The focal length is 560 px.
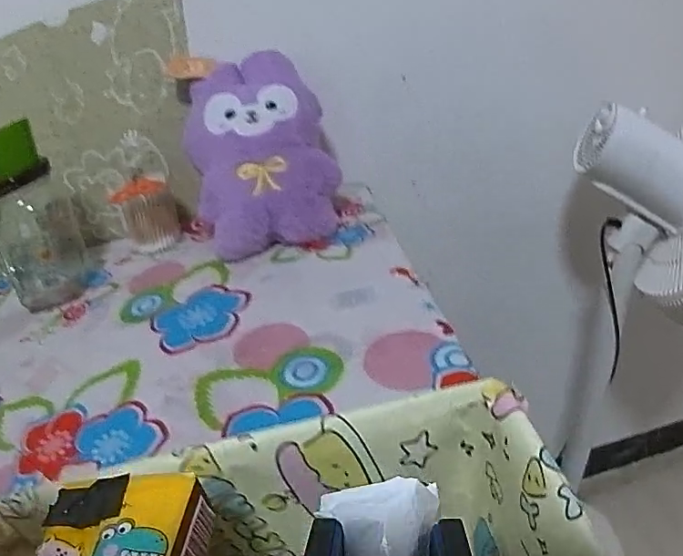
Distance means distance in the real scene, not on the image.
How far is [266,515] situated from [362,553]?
0.085 metres

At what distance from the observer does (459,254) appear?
74.0cm

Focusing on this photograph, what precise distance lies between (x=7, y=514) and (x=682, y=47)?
2.814 ft

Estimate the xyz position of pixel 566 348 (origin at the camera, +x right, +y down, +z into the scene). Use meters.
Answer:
(0.362, 0.105, 0.849)

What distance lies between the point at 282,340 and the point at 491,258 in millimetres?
438

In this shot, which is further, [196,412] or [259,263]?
[259,263]

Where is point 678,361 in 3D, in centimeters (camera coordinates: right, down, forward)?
(64.9, 13.5, 93.6)

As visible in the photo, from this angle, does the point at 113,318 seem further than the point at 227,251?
No

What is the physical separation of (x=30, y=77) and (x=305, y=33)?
0.309 m

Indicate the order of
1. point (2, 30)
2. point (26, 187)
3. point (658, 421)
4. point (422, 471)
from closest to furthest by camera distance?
point (422, 471), point (26, 187), point (2, 30), point (658, 421)

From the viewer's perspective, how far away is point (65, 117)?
568 millimetres

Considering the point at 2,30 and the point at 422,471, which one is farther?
the point at 2,30

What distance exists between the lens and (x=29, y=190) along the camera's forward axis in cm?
46.8

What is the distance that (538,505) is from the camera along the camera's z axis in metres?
0.142

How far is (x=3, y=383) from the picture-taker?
1.351 ft

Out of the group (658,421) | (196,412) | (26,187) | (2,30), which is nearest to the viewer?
(196,412)

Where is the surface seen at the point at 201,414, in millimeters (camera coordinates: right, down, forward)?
(-89, 83, 338)

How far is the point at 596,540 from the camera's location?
12.1 cm

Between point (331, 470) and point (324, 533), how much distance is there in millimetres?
75

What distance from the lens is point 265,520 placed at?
182mm

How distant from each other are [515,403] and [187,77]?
1.683 ft

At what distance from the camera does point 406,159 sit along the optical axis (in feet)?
2.190

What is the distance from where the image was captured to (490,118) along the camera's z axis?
25.95 inches
